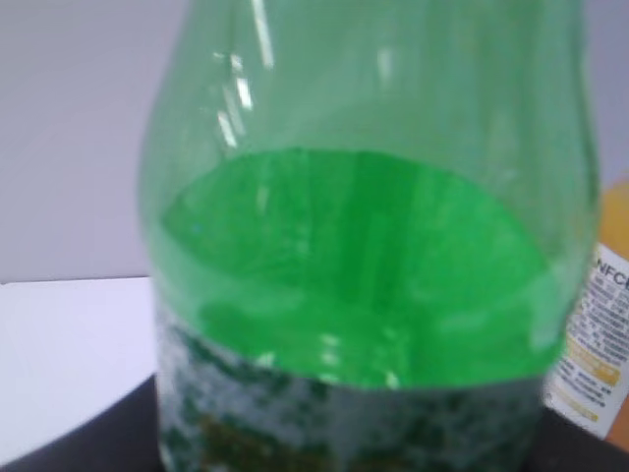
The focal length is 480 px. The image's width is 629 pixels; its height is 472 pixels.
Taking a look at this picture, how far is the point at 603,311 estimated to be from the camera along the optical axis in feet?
0.497

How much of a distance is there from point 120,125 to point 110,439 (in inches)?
8.46

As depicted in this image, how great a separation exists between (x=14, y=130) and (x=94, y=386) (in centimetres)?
13.5

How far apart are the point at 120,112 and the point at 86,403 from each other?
0.148 meters

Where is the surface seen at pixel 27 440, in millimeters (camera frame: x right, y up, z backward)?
(-88, -66, -146)

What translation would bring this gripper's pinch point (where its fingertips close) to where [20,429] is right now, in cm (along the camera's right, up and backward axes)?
(-9.3, -3.1, -2.9)

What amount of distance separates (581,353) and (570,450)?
109 mm

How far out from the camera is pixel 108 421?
74 millimetres

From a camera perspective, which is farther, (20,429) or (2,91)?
(2,91)

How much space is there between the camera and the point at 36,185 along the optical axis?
9.64 inches

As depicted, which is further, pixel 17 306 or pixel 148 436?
pixel 17 306

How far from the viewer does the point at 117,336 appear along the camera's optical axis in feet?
0.640

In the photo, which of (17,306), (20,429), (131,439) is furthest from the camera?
(17,306)

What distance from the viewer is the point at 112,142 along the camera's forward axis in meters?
0.254

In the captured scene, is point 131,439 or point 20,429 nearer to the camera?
point 131,439

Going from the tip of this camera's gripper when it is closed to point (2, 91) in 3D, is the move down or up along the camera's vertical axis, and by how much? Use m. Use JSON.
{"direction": "up", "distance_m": 0.093}

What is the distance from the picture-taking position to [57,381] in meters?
0.169

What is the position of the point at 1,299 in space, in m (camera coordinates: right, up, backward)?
(-0.129, -0.031, -0.199)

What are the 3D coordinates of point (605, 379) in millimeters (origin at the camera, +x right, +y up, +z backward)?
(91, -50, -154)

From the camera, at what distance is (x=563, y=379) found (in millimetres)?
165

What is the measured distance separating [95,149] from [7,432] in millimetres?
147

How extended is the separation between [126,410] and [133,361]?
0.119m

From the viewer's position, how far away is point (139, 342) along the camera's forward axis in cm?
19.6

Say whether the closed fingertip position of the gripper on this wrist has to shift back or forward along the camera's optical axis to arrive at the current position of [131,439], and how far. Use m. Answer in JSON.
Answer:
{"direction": "back", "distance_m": 0.052}

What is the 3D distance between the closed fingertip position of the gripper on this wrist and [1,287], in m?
0.162

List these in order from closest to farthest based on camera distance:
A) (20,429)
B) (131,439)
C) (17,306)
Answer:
(131,439) < (20,429) < (17,306)

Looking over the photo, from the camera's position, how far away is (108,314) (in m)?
0.206
